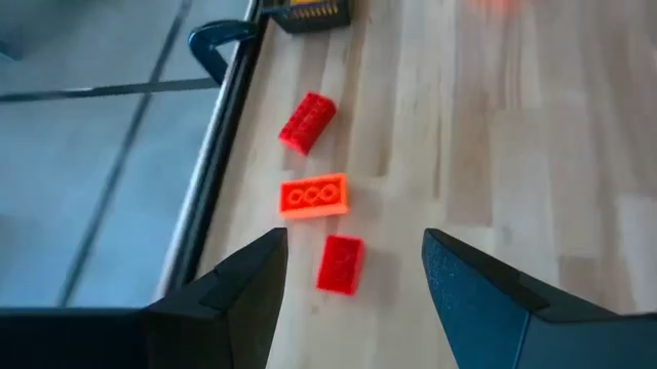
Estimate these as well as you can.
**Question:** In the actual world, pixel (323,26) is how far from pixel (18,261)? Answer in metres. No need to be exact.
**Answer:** Close to 2.1 m.

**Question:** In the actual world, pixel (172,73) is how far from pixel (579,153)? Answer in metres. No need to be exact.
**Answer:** Close to 2.1 m.

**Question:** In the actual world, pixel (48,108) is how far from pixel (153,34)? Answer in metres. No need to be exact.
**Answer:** Close to 0.9 m.

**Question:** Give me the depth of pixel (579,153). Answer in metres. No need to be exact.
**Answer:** Around 0.3 m.

